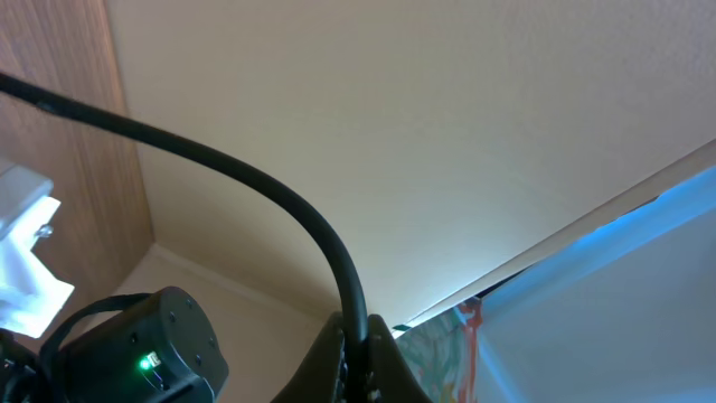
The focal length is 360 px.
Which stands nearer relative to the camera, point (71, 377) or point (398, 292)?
point (71, 377)

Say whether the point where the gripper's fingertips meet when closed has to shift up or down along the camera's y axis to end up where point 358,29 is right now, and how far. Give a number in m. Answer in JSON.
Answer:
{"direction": "up", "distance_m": 0.232}

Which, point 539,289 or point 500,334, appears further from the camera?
point 500,334

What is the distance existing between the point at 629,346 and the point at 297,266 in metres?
1.750

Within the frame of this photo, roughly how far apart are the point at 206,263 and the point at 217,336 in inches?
8.01

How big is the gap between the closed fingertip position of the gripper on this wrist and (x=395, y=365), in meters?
0.032

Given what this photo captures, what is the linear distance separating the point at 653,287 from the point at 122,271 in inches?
83.98

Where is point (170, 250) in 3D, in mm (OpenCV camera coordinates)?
(-535, 135, 1026)

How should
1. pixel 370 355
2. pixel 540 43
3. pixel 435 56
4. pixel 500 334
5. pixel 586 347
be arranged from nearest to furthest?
pixel 370 355 < pixel 540 43 < pixel 435 56 < pixel 586 347 < pixel 500 334

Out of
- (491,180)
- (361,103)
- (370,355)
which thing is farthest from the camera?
(491,180)

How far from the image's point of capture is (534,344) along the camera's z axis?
226.0 cm

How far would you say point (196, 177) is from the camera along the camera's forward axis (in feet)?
2.395

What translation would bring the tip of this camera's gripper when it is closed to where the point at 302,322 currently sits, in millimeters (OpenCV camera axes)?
(-160, 311, 942)

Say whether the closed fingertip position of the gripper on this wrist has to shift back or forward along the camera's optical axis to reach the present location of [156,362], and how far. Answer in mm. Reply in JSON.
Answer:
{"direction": "forward", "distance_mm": 77}

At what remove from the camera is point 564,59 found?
378 millimetres

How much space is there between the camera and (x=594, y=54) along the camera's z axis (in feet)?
1.204

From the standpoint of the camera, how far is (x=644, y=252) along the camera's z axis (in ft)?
5.772

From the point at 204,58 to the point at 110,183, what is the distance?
0.353m

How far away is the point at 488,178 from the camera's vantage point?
1.716ft

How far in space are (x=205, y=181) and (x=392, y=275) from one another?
0.435m

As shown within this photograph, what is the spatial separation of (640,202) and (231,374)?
924 millimetres

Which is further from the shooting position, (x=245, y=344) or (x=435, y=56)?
(x=245, y=344)

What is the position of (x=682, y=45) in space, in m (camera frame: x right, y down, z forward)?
(0.310, -0.150, 0.343)

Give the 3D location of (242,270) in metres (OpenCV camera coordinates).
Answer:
(-0.318, 0.185, 0.988)

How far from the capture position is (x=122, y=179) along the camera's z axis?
72.0cm

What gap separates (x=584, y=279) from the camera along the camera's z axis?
205.0cm

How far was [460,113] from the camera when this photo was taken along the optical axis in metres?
0.460
